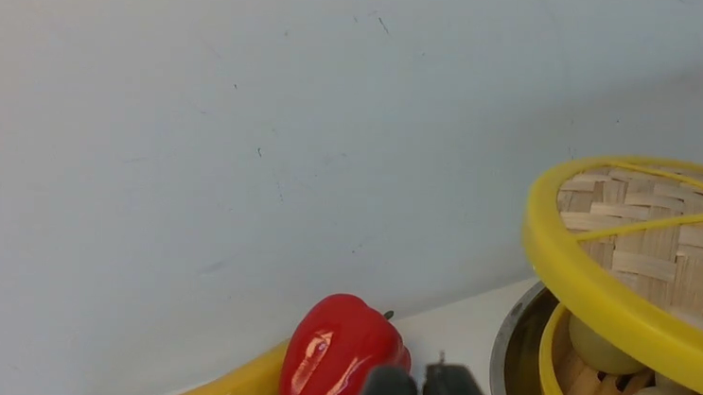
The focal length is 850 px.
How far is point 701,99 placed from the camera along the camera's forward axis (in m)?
0.640

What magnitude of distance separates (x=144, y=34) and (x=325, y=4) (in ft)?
0.360

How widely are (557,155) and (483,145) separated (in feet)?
0.206

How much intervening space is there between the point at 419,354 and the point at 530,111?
189mm

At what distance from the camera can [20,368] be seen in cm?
58.4

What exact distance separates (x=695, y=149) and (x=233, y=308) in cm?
37.5

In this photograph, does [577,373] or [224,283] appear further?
[224,283]

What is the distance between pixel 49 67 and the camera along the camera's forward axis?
0.508 meters

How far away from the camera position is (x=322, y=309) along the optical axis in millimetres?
541

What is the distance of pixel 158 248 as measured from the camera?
0.573m

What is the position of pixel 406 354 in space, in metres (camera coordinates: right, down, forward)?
(0.035, 0.101, 0.542)

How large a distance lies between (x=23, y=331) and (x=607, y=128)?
43.2 centimetres

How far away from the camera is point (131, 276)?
0.576 metres

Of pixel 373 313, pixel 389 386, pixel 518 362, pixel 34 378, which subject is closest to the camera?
pixel 389 386

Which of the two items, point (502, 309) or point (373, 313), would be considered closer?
point (373, 313)

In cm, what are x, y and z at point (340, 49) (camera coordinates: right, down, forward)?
(-0.7, -9.5, 54.9)

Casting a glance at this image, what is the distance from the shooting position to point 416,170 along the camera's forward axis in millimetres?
599

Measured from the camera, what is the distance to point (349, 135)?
574 millimetres

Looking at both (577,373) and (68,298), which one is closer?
(577,373)

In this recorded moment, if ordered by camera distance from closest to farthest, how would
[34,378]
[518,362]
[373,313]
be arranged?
[518,362], [373,313], [34,378]

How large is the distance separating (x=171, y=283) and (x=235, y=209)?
68 millimetres

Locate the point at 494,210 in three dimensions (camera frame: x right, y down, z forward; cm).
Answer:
(10.6, 0.9, 63.0)

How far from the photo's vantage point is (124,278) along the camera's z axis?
575mm
